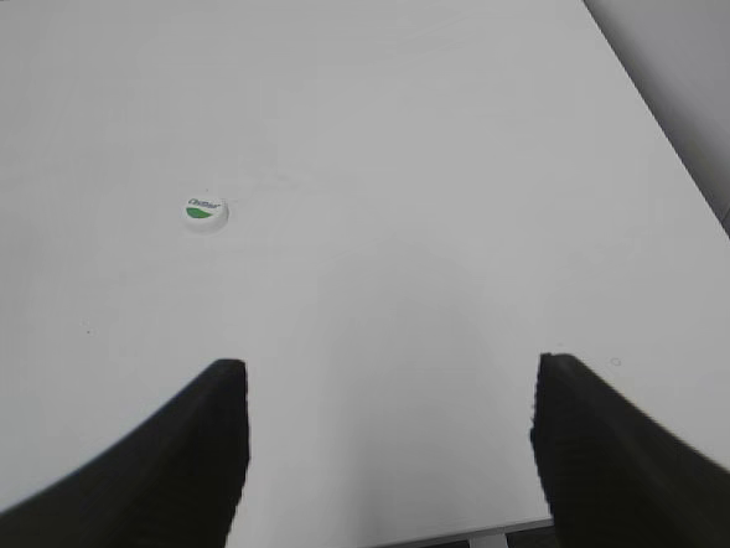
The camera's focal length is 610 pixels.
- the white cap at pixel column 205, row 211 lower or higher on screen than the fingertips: higher
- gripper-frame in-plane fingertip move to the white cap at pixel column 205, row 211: 13 cm left; 7 cm down
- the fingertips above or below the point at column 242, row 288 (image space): below
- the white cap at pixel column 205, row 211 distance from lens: 44 cm
